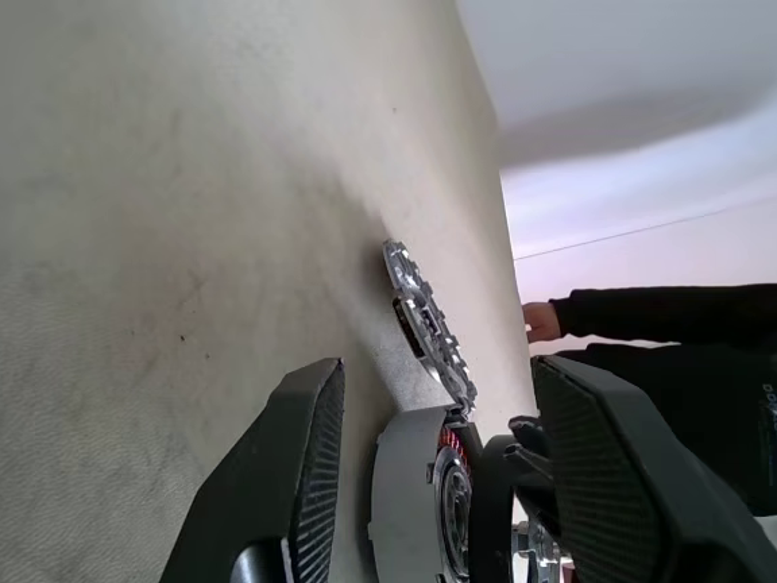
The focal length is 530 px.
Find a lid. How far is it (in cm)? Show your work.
Pixel: (421, 316)
Endpoints: (384, 245), (468, 411)
Size in pixels = √((468 − 384)² + (411 − 245)²) = 186 px
Physical size ≈ 8.0 cm
Distance = focal length × physical size ÷ size in pixels = 530 × 8.0 ÷ 186 = 22.8 cm
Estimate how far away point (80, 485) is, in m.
0.089
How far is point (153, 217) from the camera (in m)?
0.119
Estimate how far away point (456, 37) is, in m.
0.689
